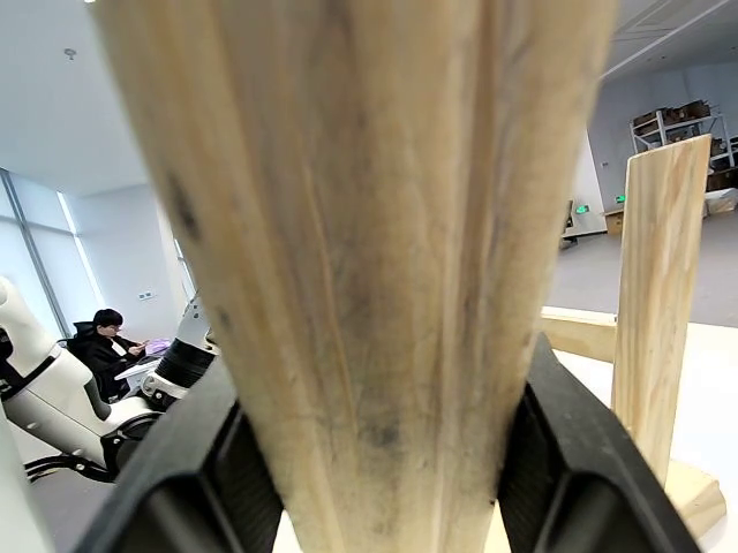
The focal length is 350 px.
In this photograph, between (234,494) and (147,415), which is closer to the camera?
(234,494)

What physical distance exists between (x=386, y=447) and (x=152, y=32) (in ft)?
0.21

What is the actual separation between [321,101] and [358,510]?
71 mm

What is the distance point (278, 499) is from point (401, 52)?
0.261 feet

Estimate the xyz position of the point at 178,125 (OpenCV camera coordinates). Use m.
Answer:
(-0.023, -0.019, 0.040)

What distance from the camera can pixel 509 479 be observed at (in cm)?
6.8

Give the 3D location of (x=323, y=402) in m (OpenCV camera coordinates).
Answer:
(-0.009, 0.018, 0.058)

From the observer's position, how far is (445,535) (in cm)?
7.4

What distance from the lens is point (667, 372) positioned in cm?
19.3

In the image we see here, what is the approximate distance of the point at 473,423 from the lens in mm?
61

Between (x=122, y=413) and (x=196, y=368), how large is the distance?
7.8cm

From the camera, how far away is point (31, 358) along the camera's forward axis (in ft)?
0.99

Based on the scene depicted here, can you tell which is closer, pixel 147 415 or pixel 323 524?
pixel 323 524

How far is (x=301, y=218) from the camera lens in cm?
4.5

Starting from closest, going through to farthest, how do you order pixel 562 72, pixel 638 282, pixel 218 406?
pixel 562 72 → pixel 218 406 → pixel 638 282

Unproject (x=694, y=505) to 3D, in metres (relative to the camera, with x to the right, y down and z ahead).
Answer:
(0.190, 0.128, 0.206)

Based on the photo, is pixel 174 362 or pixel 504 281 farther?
pixel 174 362

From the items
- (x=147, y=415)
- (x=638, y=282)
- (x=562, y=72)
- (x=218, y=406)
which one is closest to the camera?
(x=562, y=72)

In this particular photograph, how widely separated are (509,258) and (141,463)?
0.207 ft

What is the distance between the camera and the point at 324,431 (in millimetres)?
60

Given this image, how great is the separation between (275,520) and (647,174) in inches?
7.35

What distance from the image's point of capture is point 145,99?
0.04 meters

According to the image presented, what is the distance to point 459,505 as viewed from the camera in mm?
70
